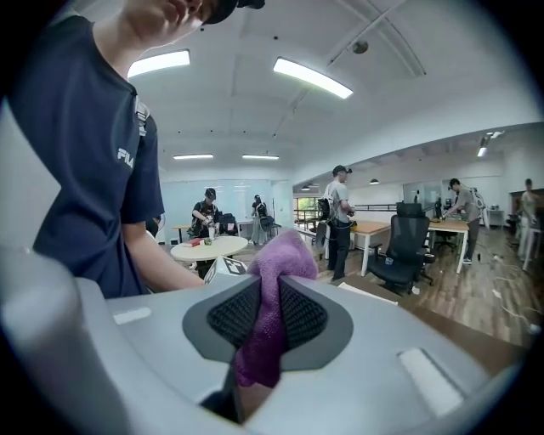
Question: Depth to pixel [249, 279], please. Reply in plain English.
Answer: From the lens, pixel [249, 279] is about 0.09 m away.

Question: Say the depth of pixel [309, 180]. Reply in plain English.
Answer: The z-distance from the camera to pixel [309, 180] is 4.68 m.

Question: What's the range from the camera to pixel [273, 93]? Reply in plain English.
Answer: Pixel [273, 93] lies at roughly 2.40 m from the camera.

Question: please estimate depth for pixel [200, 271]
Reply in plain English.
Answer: Pixel [200, 271] has a depth from the camera of 1.24 m.

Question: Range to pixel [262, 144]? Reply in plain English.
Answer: From the viewpoint of this photo, pixel [262, 144] is 4.53 m away.

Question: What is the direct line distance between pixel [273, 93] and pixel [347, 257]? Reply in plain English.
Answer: Measured in 3D, the distance from pixel [273, 93] to pixel [347, 257] is 4.11 m.

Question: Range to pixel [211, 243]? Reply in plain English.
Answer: The range from the camera to pixel [211, 243] is 1.65 m.

